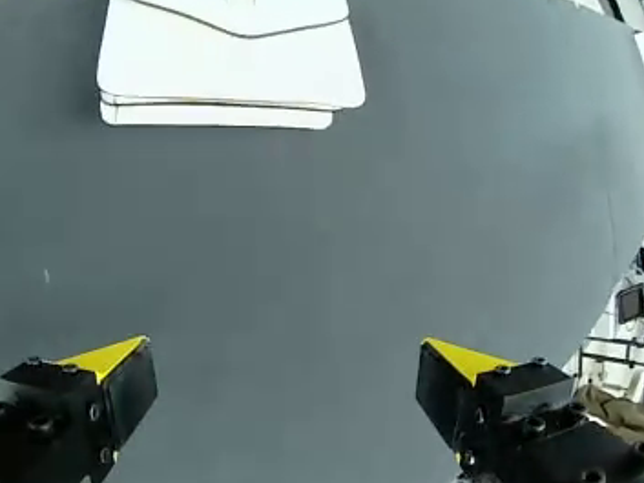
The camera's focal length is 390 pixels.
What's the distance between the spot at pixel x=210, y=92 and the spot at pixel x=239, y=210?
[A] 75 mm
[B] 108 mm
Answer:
B
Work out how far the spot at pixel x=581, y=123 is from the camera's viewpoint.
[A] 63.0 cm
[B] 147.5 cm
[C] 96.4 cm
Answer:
A
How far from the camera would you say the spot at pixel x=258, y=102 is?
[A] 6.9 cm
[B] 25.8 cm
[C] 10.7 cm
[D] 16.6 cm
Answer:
B
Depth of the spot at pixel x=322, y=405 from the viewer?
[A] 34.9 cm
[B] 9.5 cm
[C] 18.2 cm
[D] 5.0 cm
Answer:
A
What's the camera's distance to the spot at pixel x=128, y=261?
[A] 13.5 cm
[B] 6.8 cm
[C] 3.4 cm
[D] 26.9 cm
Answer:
D
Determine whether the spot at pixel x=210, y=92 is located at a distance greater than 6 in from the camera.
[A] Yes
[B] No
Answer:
A
